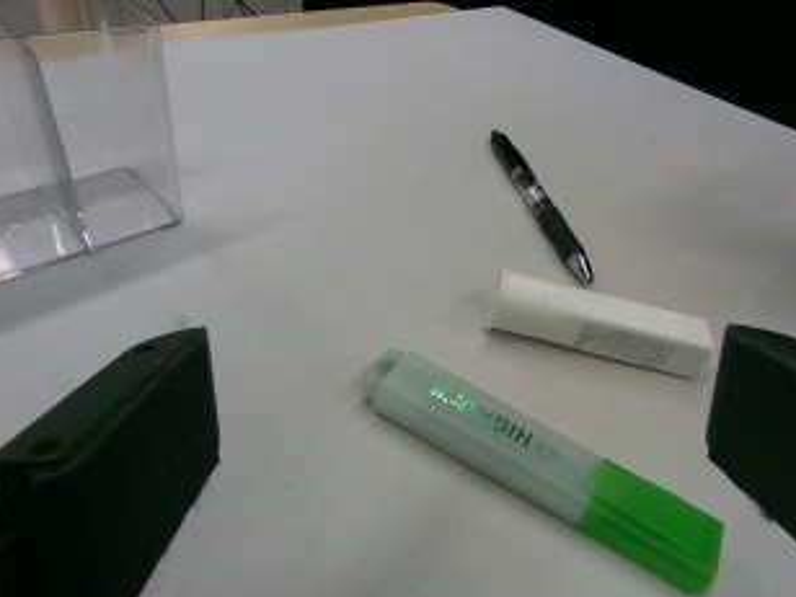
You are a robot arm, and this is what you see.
1. What is the longest measurement of the green highlighter (m)? Leave out the unit.
0.119
2. Tell me the width of the green highlighter in the real world. (in m) Leave out the unit.
0.022
3. Who is nearer to the camera, the pen seen at column 541, row 208 or the green highlighter?
green highlighter
4. depth from camera for the organizer
(in m) Leave out the unit.
0.198
